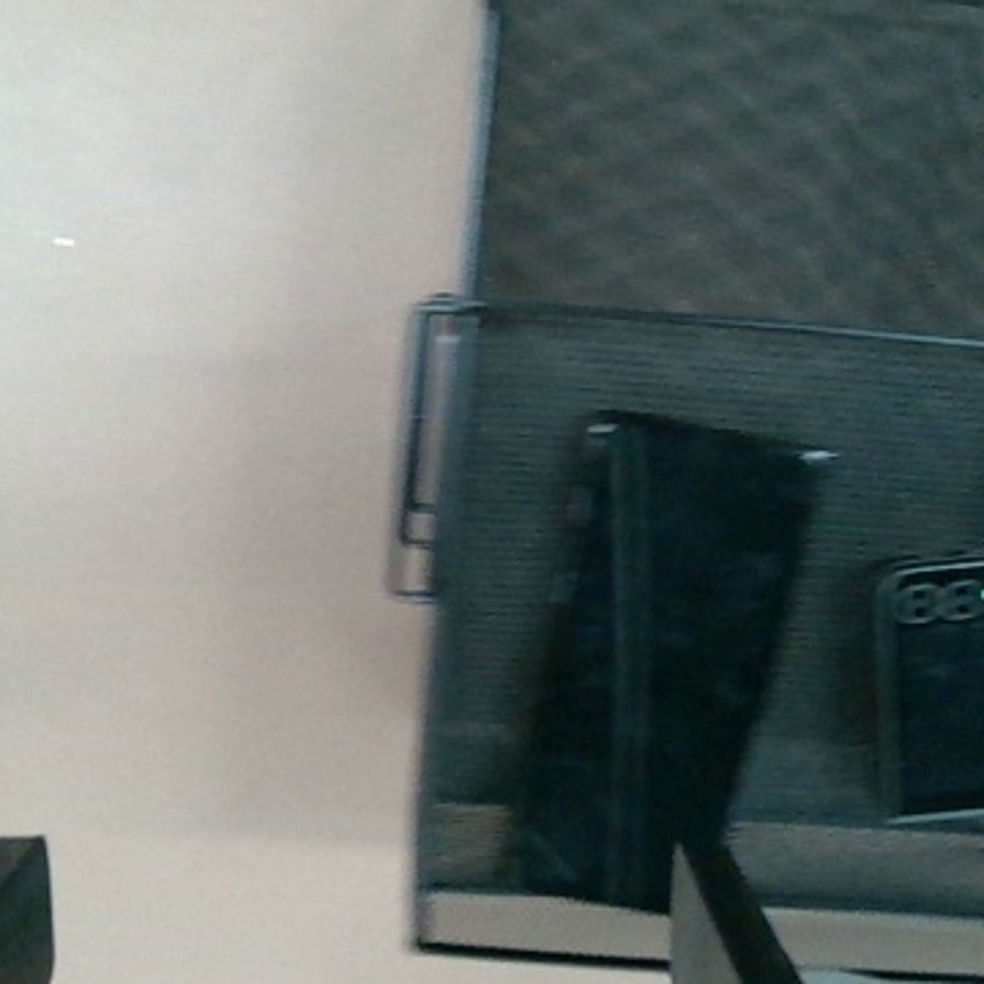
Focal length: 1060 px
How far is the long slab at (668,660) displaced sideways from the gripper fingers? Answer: 8.1 cm to the right
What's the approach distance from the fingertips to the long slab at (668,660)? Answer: ~15.7 cm
